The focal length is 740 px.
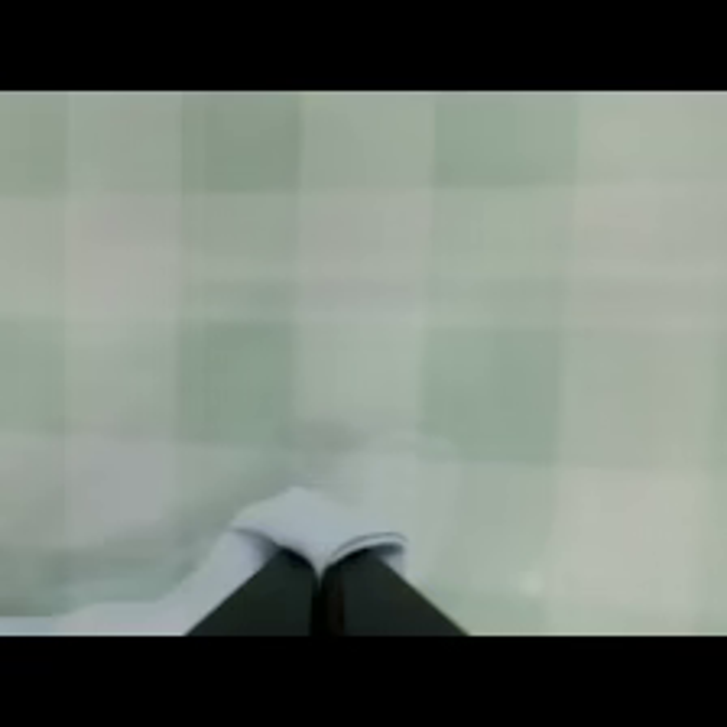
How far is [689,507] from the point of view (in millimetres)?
197

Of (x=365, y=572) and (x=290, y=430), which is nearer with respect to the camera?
(x=365, y=572)

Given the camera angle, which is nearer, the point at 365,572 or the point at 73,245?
the point at 365,572

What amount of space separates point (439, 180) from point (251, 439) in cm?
9.3

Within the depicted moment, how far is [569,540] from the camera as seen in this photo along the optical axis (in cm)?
20.6

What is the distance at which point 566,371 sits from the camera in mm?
203

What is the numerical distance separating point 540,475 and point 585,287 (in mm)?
53

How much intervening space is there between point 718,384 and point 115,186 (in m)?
0.18

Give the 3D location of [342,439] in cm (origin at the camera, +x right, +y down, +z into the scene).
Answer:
(0.8, 1.0, 22.0)

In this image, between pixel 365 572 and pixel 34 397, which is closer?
pixel 365 572

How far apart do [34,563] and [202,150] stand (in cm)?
14.5

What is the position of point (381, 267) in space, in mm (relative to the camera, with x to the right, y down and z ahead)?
(19, -39, 213)

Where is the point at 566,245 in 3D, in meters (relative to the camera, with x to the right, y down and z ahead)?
(0.068, -0.043, 0.201)

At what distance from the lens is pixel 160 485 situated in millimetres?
236

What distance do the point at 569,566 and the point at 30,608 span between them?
17.4cm

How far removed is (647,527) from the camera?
0.657 ft

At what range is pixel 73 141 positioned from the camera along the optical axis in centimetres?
23.4

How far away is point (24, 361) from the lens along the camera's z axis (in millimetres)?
244

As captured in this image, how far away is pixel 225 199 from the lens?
22.4 cm

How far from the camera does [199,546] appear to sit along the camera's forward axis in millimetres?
234

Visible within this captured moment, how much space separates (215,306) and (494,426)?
9.0cm
